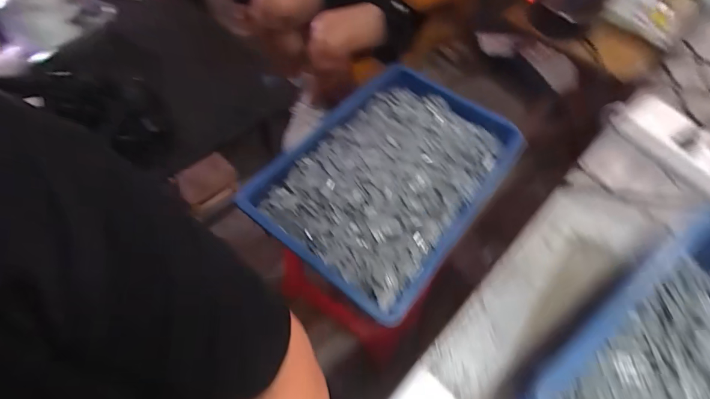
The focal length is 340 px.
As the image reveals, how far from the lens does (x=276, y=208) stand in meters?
0.559

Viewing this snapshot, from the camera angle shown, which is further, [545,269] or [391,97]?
[391,97]

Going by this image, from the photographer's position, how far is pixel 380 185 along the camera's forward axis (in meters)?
0.556

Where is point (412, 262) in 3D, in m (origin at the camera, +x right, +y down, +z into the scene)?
(0.085, 0.093, 0.506)

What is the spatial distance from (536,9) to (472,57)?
914 mm

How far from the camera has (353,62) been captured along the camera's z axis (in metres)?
1.135

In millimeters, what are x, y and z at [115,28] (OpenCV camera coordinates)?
(-559, -398, 800)

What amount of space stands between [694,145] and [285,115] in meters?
1.168

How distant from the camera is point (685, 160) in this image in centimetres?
45.2

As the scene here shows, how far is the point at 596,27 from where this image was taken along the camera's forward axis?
82.6 centimetres

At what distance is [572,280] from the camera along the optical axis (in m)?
0.381

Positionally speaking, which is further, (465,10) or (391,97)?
(465,10)

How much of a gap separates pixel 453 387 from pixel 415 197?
29.2cm

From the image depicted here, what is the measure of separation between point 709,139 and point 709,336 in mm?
292

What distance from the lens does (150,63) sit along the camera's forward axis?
87.2 cm

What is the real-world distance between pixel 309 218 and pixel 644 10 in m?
0.904

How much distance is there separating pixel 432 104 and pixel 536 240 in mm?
376

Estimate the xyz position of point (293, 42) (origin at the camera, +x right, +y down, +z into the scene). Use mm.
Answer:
(-212, -540, 1186)

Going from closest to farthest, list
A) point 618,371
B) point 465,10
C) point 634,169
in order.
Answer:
point 618,371
point 634,169
point 465,10

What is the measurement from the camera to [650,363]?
0.998 ft

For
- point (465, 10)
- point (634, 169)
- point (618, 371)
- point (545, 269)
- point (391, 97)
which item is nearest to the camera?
point (618, 371)

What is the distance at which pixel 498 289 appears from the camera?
14.65 inches
